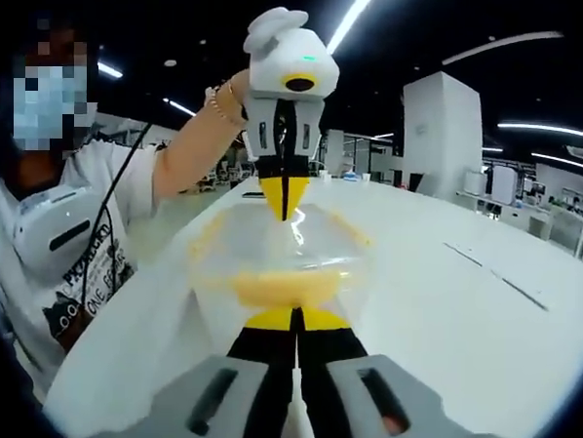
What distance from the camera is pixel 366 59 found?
7.654ft

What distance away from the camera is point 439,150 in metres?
2.184

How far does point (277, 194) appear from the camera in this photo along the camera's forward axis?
0.658 feet

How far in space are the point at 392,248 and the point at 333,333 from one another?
307 mm

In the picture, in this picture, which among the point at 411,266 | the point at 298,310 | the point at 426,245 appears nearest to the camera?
the point at 298,310

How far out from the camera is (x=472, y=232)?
42.0cm

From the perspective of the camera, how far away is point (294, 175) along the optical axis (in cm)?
20.1

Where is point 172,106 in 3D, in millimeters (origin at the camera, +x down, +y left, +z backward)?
(-2840, 3065, -4020)

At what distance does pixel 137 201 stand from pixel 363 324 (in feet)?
1.237

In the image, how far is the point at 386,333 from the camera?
0.149 metres

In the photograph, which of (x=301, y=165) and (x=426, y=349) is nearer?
(x=426, y=349)

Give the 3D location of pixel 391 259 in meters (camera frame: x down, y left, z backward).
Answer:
(0.065, -0.157, -0.293)

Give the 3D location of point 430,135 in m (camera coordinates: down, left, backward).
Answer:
(-1.227, -2.018, -2.319)

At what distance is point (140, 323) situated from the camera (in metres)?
0.136

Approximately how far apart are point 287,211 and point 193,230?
0.268 metres

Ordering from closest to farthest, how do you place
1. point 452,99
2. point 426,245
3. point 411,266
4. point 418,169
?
1. point 411,266
2. point 426,245
3. point 452,99
4. point 418,169

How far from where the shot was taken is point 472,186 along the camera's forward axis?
1756 mm

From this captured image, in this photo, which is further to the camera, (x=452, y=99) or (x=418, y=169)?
(x=418, y=169)

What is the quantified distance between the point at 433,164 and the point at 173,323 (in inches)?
124.50

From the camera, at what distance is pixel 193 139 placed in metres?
0.257

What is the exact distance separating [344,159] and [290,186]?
5.882m

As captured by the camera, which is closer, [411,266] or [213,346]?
[213,346]

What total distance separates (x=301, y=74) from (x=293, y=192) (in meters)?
0.115
